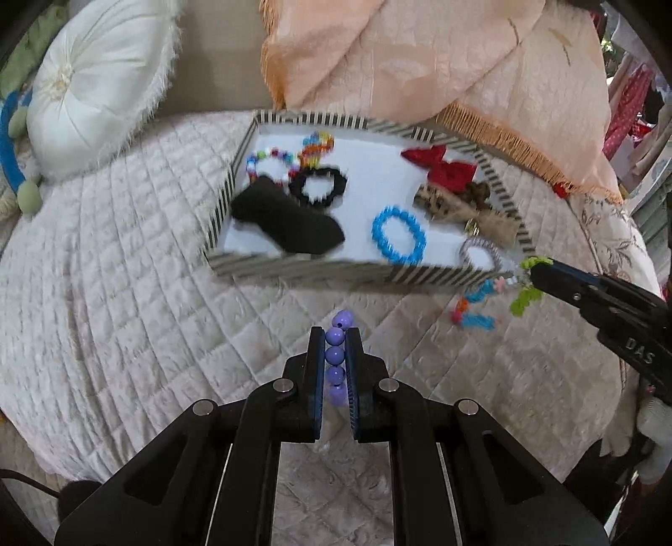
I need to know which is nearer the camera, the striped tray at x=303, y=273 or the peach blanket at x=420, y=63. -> the striped tray
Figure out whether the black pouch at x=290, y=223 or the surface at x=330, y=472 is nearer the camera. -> the surface at x=330, y=472
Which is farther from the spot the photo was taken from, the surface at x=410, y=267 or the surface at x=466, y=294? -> the surface at x=466, y=294
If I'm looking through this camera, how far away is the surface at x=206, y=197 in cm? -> approx. 24.9 cm
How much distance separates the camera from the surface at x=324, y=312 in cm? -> approx. 20.2 cm
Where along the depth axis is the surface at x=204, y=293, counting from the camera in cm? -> approx. 19.5 cm
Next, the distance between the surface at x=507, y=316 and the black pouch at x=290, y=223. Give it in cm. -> approx. 22.9 cm
